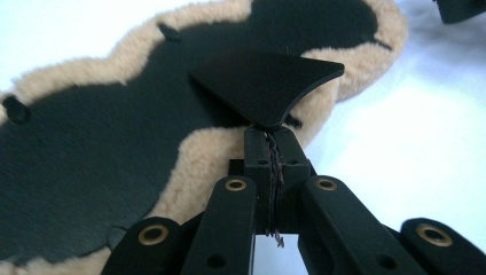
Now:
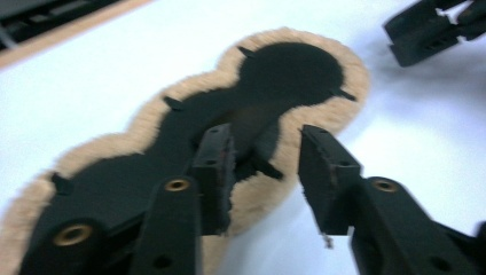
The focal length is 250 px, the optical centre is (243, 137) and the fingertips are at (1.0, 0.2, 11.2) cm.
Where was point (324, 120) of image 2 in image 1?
[354, 68]
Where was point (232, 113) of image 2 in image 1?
[241, 50]
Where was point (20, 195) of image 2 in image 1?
out of view
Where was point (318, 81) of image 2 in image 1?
[346, 25]
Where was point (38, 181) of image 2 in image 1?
out of view
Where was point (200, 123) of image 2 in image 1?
[200, 57]
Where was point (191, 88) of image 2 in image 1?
[194, 17]
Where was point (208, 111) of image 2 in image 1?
[210, 45]
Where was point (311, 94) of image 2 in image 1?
[337, 38]
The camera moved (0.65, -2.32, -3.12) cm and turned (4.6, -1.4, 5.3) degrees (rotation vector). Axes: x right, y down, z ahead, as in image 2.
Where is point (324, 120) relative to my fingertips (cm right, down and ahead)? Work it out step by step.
In image 1: (354, 68)
Lens distortion: small
Without the rotation = (354, 68) rotated by (-4.6, 1.4, -5.3) degrees = (353, 78)
Shift in y = 78 - 120 = -42 px
Pixels from centre = 78 - 137 = -59 px
Depth = (focal length * move down - pixels from centre * move ahead) / shift = (250 * (-2.32) - (-59) * (-3.12)) / (-42) = (-580 - 184.08) / (-42) = -764.08 / (-42) = 18.2 cm
Right of the camera = (x - centre x) * depth / focal length = (324 - 243) * 18.2 / 250 = 5.9 cm
Down from the camera = (y - centre y) * depth / focal length = (120 - 137) * 18.2 / 250 = -1.2 cm
Offset = (right, down, depth) - fingertips = (5.9, -1.2, 18.2) - (1.0, 0.2, 11.2) = (4.9, -1.4, 7.0) cm
Between the fingers? no
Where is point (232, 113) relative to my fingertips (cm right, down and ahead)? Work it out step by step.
In image 1: (241, 50)
Lens distortion: small
Without the rotation = (241, 50) rotated by (-4.6, 1.4, -5.3) degrees = (240, 72)
Shift in y = 72 - 113 = -41 px
Pixels from centre = 72 - 137 = -65 px
Depth = (focal length * move down - pixels from centre * move ahead) / shift = (250 * (-2.32) - (-65) * (-3.12)) / (-41) = (-580 - 202.8) / (-41) = -782.8 / (-41) = 19.1 cm
Right of the camera = (x - centre x) * depth / focal length = (232 - 243) * 19.1 / 250 = -0.8 cm
Down from the camera = (y - centre y) * depth / focal length = (113 - 137) * 19.1 / 250 = -1.8 cm
Offset = (right, down, depth) - fingertips = (-0.8, -1.8, 19.1) - (1.0, 0.2, 11.2) = (-1.8, -2.0, 7.9) cm
Between the fingers? no
